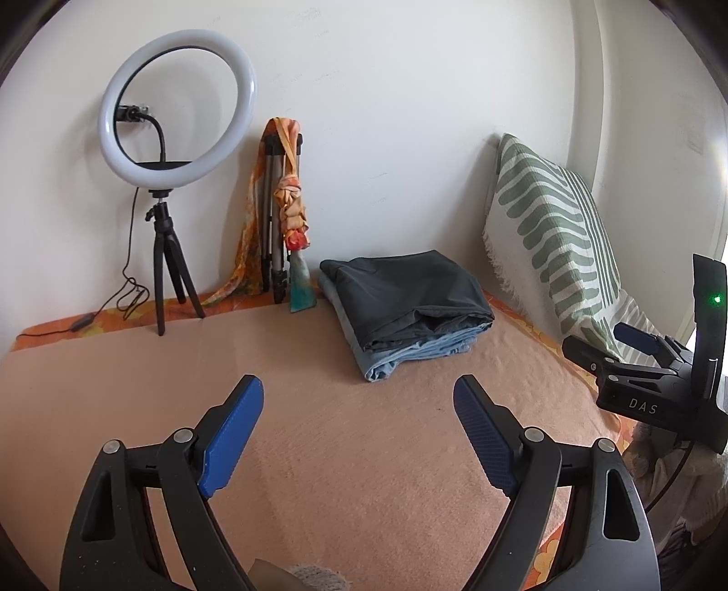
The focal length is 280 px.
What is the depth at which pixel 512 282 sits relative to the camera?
1.920 ft

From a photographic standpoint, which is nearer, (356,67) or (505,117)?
(356,67)

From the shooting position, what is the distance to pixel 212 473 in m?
0.061

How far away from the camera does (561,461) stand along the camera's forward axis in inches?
2.16

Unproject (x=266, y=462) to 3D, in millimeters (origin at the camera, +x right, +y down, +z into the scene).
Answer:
(-94, 160, 237)

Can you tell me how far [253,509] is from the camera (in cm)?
19.1

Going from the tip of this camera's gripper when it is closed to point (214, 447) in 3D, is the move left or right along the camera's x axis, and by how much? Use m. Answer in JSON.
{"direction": "left", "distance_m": 0.043}

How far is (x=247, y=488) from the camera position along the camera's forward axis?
0.208 meters

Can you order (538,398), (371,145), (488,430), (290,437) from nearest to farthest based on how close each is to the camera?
1. (488,430)
2. (290,437)
3. (538,398)
4. (371,145)

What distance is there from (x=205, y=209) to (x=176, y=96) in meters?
0.206

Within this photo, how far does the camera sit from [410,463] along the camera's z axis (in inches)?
10.02

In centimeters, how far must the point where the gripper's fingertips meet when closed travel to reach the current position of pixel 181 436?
8.4

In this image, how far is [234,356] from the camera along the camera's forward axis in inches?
13.95

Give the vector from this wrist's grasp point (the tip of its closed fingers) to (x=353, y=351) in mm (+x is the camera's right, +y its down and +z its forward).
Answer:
(-9, 31, 239)

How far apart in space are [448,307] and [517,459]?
311mm

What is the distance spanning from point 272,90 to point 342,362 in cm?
43.2

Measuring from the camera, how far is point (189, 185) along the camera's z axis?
0.366m

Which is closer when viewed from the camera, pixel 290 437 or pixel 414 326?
pixel 290 437

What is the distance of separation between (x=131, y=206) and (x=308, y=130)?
31.4 cm

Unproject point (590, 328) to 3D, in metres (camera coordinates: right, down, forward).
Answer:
(0.474, 0.055, 0.437)

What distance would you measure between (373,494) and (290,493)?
7.8cm

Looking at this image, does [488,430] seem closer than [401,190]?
Yes

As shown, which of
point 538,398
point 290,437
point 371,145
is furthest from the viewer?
point 371,145

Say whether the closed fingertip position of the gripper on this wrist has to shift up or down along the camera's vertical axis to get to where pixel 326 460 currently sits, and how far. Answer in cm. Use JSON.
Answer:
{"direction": "down", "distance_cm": 12.4}

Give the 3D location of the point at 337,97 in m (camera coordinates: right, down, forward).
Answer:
(-0.040, -0.351, 0.391)

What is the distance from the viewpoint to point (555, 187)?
570 mm

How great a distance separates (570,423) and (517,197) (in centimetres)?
50.4
